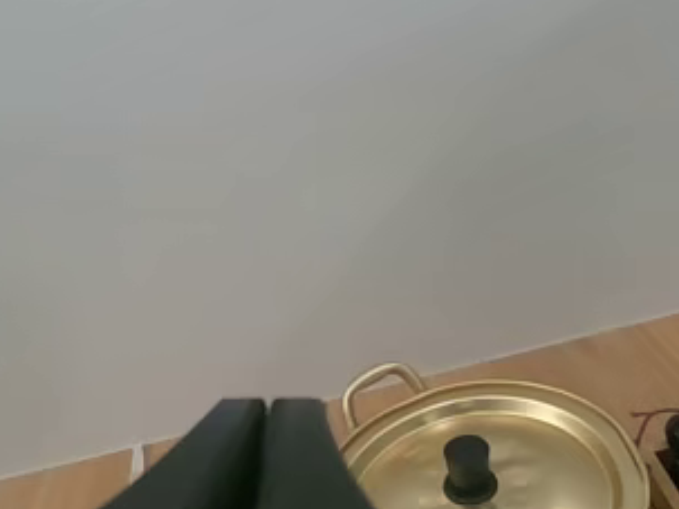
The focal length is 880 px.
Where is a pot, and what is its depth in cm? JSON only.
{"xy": [514, 487], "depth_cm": 43.6}
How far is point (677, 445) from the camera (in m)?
0.478
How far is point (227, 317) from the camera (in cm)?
61.3
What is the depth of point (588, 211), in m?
0.614
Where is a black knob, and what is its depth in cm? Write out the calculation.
Pixel: (469, 483)
Edge pixels: (470, 436), (470, 503)
Size in pixels = 503 - 436 = 67 px
True size ≈ 3.3 cm
Depth = focal length · true size / size in pixels = 880 · 3.3 / 67 = 43.3 cm
